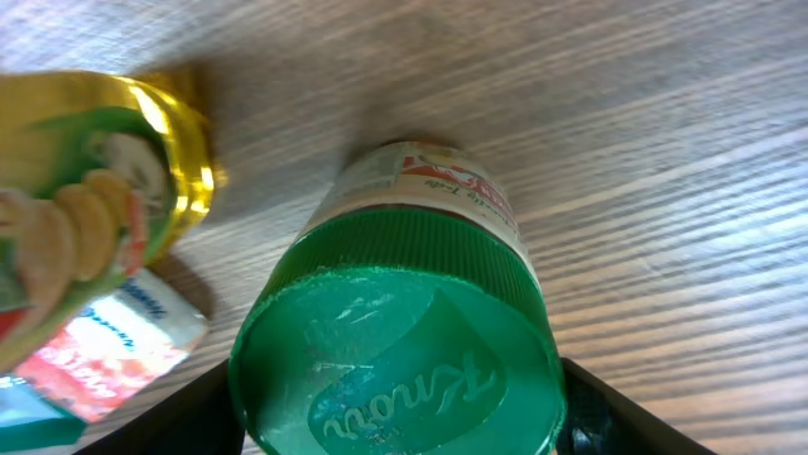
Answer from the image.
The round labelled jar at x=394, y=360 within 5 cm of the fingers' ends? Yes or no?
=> yes
